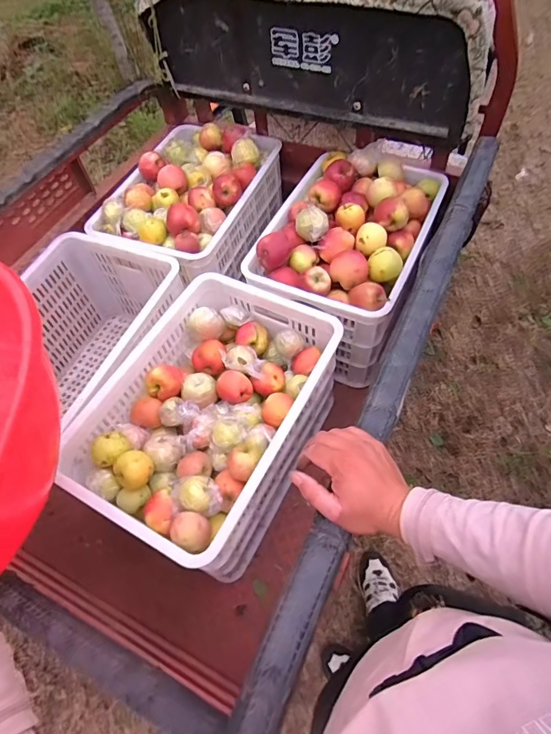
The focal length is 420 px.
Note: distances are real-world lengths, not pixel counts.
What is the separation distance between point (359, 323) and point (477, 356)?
0.98 metres

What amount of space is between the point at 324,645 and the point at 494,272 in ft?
5.40

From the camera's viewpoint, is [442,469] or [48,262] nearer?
[48,262]

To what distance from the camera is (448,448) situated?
4.859 ft

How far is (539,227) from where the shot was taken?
2.03 m

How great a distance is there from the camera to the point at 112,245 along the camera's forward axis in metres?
0.99

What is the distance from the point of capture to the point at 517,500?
137.7 centimetres

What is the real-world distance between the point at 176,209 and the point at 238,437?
0.56 m

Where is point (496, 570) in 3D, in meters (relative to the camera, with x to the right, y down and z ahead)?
(0.208, 0.191, 0.394)

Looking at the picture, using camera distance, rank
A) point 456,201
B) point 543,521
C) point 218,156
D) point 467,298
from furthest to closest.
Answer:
point 467,298 → point 218,156 → point 456,201 → point 543,521

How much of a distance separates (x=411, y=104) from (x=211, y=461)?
0.89 m

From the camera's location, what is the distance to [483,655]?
0.988 ft

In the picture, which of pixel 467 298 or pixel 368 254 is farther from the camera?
pixel 467 298

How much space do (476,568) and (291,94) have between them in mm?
1083

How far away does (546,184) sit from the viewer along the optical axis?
2.23 metres

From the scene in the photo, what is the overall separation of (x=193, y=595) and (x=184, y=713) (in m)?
0.36

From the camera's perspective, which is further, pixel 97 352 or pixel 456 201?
pixel 97 352

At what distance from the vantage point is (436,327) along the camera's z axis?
5.683 feet

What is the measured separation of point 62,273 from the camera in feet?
3.46

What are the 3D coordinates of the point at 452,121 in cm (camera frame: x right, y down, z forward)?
(38.4, -53.6, 91.3)

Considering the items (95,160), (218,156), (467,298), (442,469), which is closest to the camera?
(218,156)

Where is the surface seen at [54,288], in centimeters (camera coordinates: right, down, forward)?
(-54.9, -19.5, 104.4)

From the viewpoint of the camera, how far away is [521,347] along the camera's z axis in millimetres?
1641
